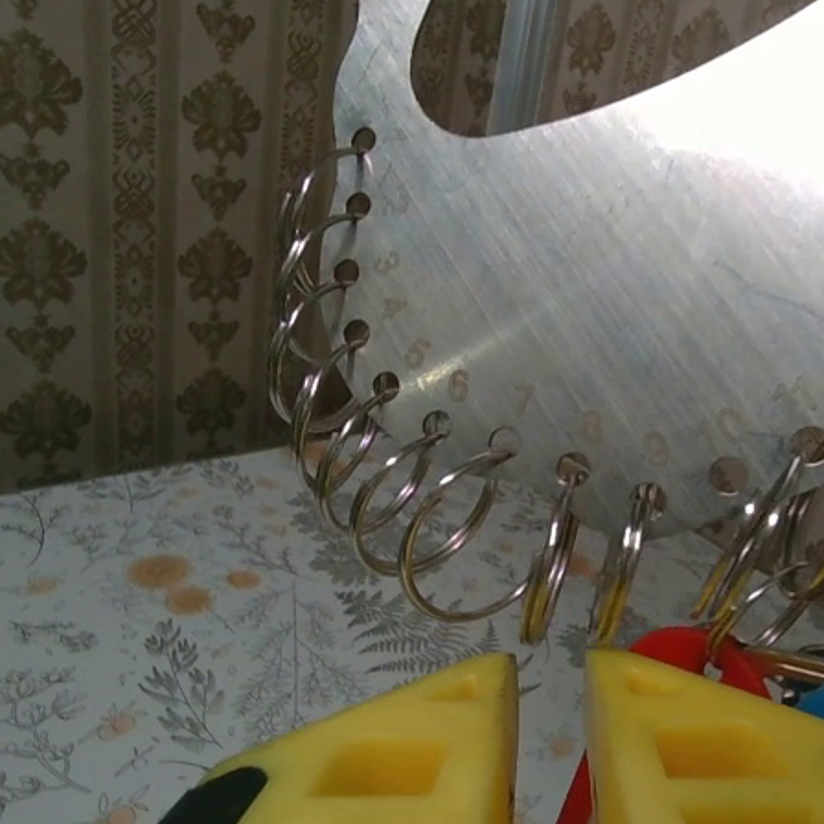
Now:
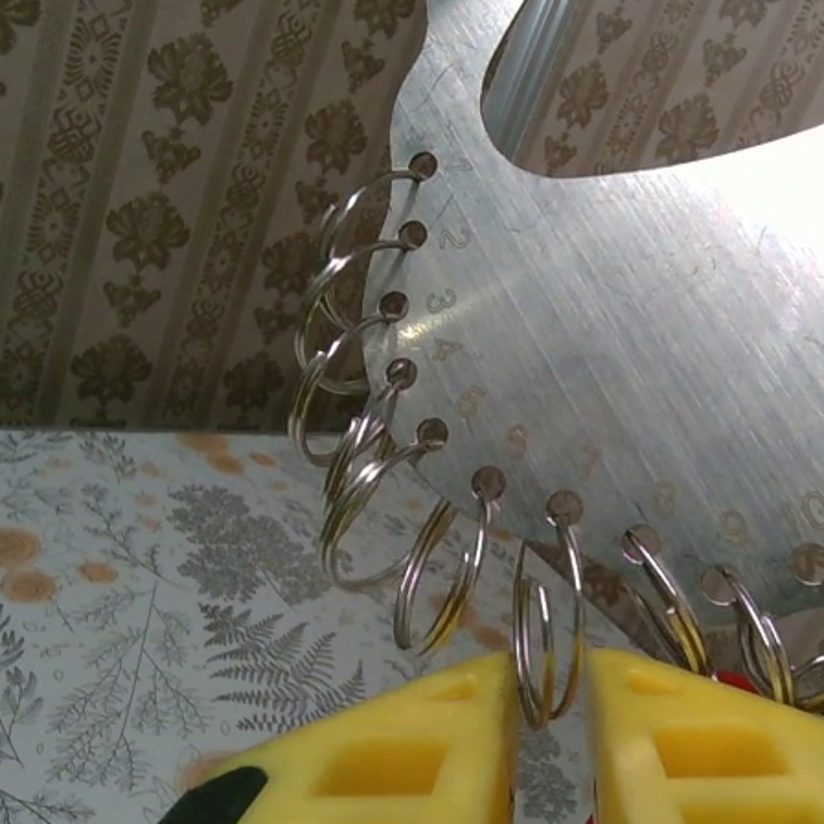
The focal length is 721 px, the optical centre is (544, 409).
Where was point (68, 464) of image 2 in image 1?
[195, 491]
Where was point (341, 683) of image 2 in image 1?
[476, 641]
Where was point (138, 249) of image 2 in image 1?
[211, 286]
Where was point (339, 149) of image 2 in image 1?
hidden
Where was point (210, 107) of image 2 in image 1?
[245, 138]
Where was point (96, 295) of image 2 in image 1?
[184, 336]
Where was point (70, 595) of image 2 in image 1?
[224, 602]
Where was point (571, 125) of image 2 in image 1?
[585, 73]
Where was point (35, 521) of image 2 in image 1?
[180, 545]
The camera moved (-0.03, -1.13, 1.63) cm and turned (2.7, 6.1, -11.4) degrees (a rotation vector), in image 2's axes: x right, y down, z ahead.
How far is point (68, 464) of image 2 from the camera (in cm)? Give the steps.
Same point in image 1: (195, 491)
Lens distortion: small
Without the rotation = (195, 491) rotated by (-2.7, -6.1, 11.4) degrees = (80, 448)
Disparity in y = 448 - 464 = -16 px
Pixels from centre = 448 - 409 = 39 px
Depth = (focal length * move down - pixels from centre * move ahead) / disparity = (721 * (-1.13) - 39 * 1.63) / (-16) = (-814.73 - 63.57) / (-16) = -878.3 / (-16) = 54.9 cm
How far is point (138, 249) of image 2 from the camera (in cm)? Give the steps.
Same point in image 1: (211, 286)
Lens distortion: small
Without the rotation = (211, 286) rotated by (-2.7, -6.1, 11.4) degrees = (147, 241)
Disparity in x = 147 - 138 = 9 px, too small to triangulate
Depth by eye ~ 62.8 cm
